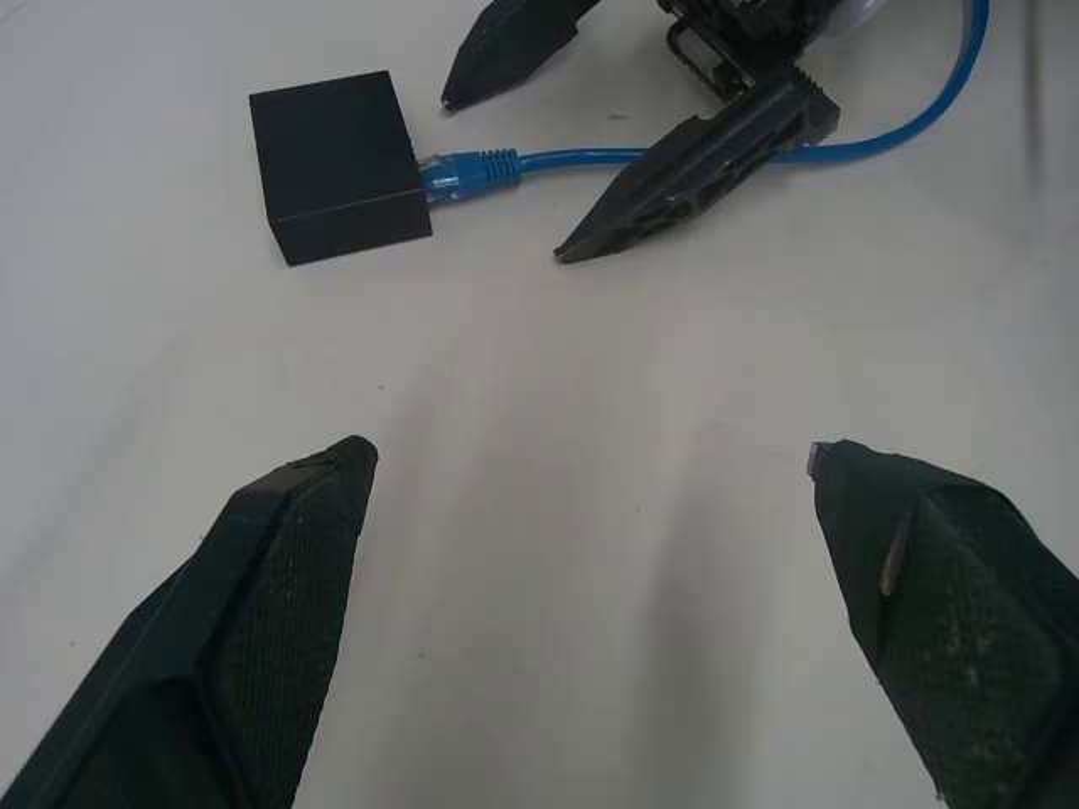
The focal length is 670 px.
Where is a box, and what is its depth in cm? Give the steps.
Position in the image: (336, 166)
Edges: (262, 182), (414, 152)
Size in pixels = sqrt((414 - 262)^2 + (182 - 152)^2) = 155 px
Physical size ≈ 4.4 cm
Distance from the camera = focal length * physical size / size in pixels = 670 * 4.4 / 155 = 19.0 cm
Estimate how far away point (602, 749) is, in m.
0.136
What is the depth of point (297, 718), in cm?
7.2
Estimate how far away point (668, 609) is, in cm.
15.0
